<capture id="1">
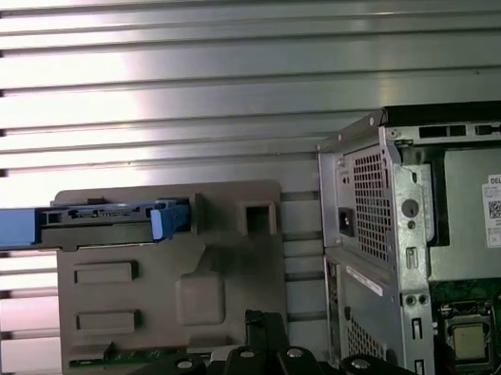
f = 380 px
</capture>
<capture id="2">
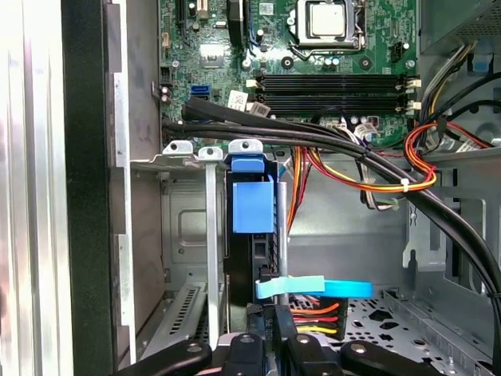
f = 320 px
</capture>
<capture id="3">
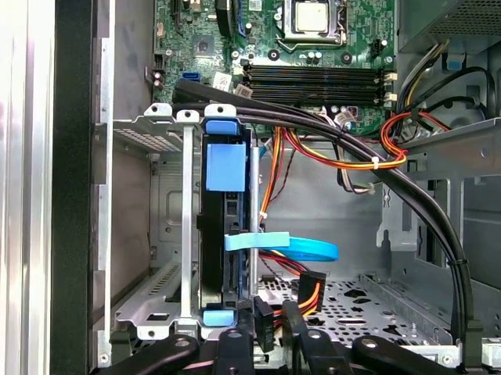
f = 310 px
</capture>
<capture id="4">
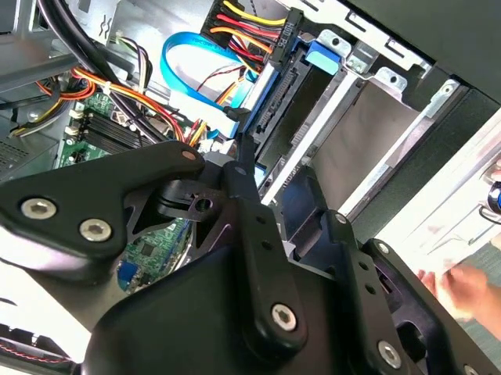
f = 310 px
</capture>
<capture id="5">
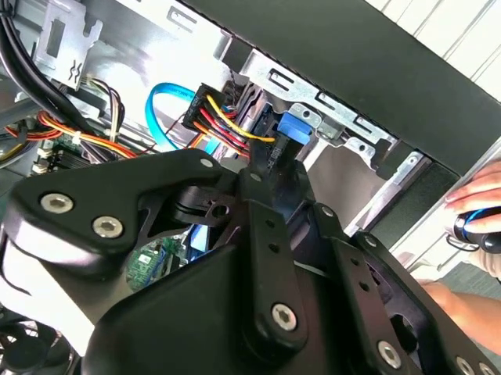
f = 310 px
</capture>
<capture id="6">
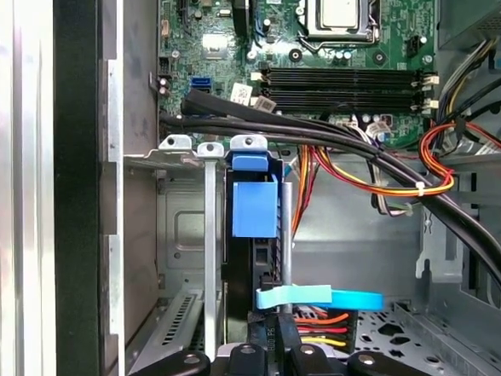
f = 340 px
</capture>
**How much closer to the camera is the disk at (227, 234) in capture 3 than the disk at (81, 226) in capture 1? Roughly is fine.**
0.04 m

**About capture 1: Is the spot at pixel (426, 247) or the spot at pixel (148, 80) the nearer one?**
the spot at pixel (426, 247)

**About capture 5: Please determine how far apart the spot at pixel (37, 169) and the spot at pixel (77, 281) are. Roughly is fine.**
0.29 m

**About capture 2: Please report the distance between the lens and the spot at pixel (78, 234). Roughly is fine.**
0.14 m

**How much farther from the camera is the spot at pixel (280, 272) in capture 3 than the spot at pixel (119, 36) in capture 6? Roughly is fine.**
0.18 m

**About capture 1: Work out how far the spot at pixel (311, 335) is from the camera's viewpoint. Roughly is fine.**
0.37 m

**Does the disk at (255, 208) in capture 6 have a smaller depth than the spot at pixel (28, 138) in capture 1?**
yes

